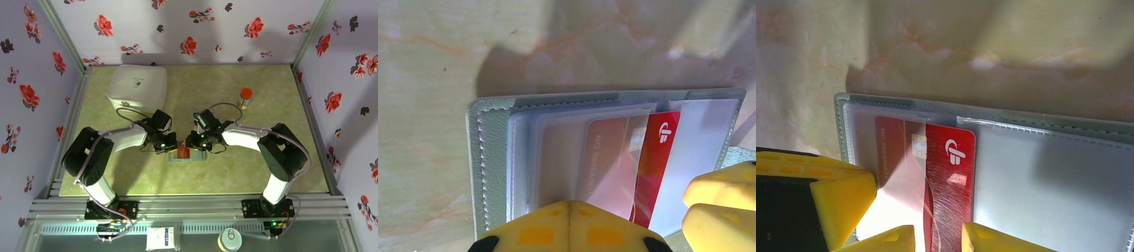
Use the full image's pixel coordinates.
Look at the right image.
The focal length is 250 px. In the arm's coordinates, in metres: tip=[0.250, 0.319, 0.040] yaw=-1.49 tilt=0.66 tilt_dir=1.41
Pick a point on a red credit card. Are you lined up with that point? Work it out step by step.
Red credit card: pixel (951, 195)
Spot straight below the gripper: (963, 213)
Offset right in the image ≈ -0.005 m
Offset up in the image ≈ 0.006 m
Image right, in the arm's axes = (cos(yaw), sin(yaw)) = (cos(-1.49), sin(-1.49)) = (0.081, -0.997)
Image up, in the arm's axes = (-sin(yaw), cos(yaw)) = (0.997, 0.081)
Move = offset right × image right + offset up × image up = -0.005 × (0.081, -0.997) + 0.006 × (0.997, 0.081) = (0.006, 0.005) m
Goal = tip + move = (0.250, 0.319) + (0.006, 0.005) = (0.256, 0.324) m
Length of the move = √(0.006² + 0.005²) = 0.008 m
Lined up (within 0.02 m)? 0.008 < 0.02, so yes
